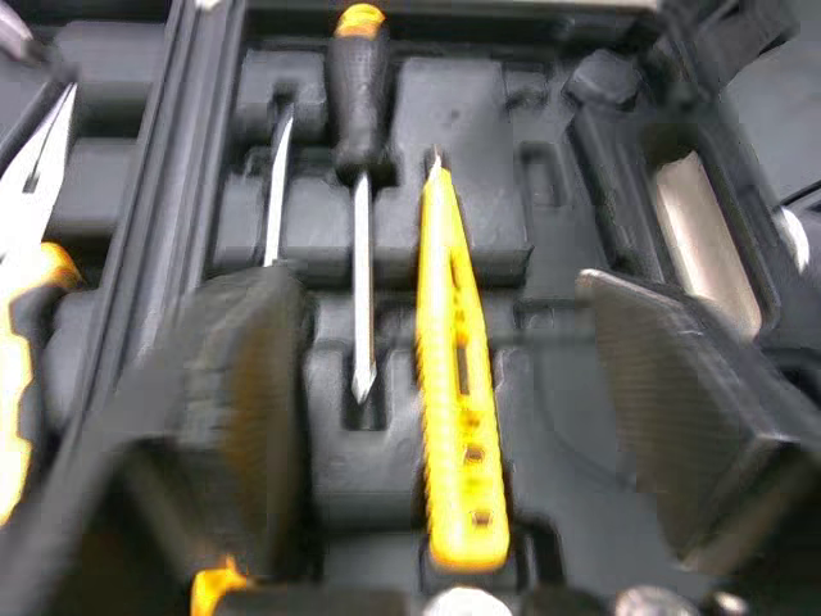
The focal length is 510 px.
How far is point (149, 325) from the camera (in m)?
0.104
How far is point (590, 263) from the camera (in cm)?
13.5
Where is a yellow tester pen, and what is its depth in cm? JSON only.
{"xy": [468, 529], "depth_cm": 9.3}
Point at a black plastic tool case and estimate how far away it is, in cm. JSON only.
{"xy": [554, 103], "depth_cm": 16.6}
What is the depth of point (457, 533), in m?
0.092
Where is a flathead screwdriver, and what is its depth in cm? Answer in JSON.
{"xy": [357, 51], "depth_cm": 14.6}
